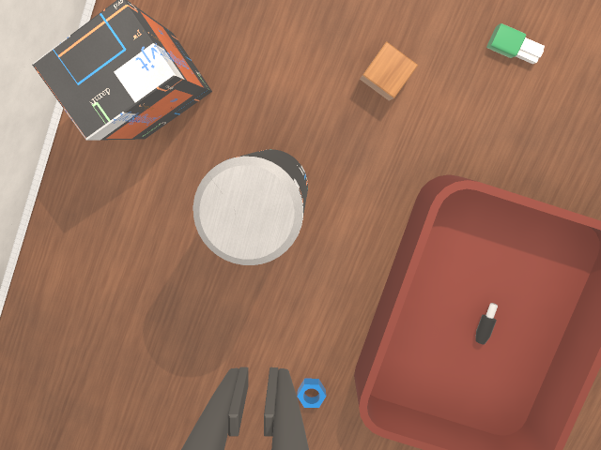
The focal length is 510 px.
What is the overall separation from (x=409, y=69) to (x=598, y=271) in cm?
19.8

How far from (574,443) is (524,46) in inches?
11.98

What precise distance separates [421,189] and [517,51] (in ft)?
0.365

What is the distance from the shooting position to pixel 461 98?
35.7cm

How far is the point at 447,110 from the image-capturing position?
359 millimetres

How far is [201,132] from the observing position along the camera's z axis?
0.367 meters

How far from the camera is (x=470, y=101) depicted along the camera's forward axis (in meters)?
0.357

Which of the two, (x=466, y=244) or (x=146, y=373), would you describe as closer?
(x=466, y=244)

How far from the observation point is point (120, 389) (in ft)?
1.325

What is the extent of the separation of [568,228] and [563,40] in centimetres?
13.1

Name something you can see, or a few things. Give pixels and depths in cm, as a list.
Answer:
- block (389,71): 33.1 cm
- tray (448,306): 38.0 cm
- nut (308,399): 39.5 cm
- box (121,75): 26.8 cm
- can (252,206): 23.9 cm
- plug (486,324): 37.1 cm

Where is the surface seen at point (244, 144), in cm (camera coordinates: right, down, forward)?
(-4.0, -5.8, 36.7)

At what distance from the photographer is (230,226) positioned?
241 millimetres

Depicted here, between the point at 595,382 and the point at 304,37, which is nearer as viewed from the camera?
the point at 304,37

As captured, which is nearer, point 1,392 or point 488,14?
point 488,14

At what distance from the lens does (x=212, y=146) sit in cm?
36.8

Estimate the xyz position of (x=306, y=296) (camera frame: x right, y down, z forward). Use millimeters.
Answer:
(5, 54, 386)

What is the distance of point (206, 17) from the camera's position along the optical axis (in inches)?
13.91
